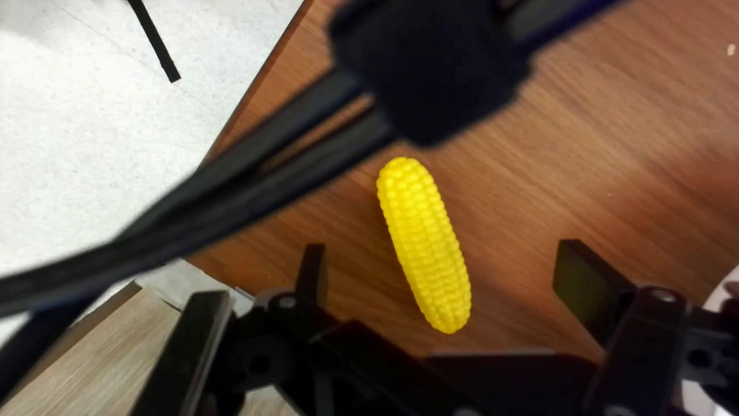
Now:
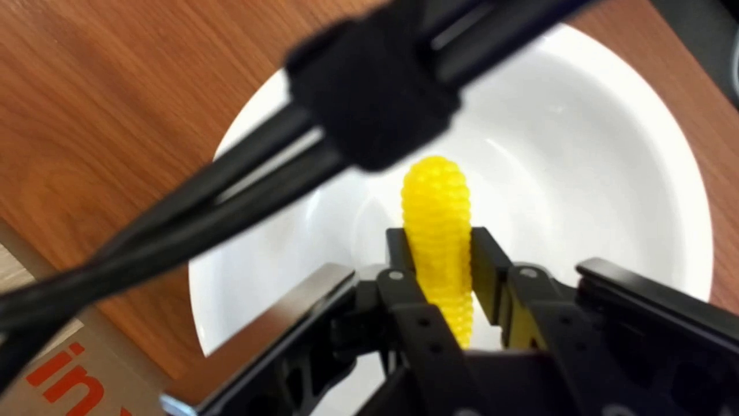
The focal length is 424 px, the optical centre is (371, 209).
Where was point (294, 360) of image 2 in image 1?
on the gripper
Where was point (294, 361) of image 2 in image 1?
on the gripper
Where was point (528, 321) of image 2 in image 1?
on the gripper
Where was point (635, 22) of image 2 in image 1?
out of view
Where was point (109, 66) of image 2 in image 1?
hidden
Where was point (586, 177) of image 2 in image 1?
out of view
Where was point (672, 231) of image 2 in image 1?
out of view
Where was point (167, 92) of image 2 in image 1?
[509, 276]
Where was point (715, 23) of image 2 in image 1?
out of view
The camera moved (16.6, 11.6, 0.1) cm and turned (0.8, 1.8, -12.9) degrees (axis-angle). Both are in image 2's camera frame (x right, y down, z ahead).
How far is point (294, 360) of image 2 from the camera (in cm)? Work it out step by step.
In image 1: it moves with the camera, so can't triangulate
Depth by eye ≈ 9.5 cm
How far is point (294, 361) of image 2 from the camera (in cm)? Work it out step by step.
In image 1: it moves with the camera, so can't triangulate
Depth by eye ≈ 9.5 cm
